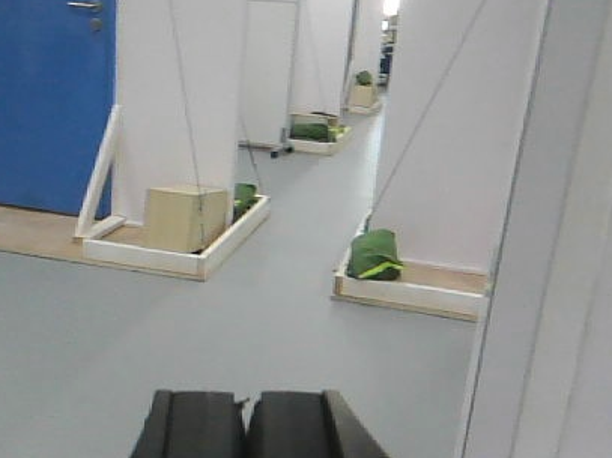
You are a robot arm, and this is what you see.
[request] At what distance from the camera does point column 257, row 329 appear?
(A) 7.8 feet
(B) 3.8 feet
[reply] A
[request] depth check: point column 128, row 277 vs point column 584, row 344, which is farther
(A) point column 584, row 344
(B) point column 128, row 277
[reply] B
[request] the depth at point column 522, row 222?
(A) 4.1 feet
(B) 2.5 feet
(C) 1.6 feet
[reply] C
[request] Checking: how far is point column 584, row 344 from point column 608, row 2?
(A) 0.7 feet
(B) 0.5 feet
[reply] A
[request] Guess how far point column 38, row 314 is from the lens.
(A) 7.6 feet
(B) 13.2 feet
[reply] A
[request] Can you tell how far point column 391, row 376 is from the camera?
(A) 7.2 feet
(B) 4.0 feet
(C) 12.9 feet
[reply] A
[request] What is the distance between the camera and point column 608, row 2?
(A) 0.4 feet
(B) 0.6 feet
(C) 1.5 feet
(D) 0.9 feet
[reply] C
